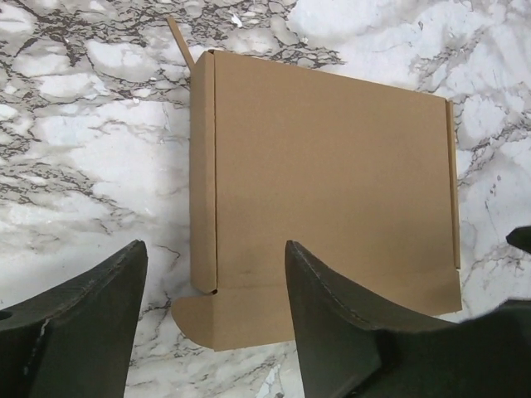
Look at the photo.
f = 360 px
- To move the thin brown strip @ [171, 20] away from the middle of the image, do I slide it right or left?
- Left.
- Would nudging the camera rightward bring the thin brown strip closer to the middle of the view?
- No.
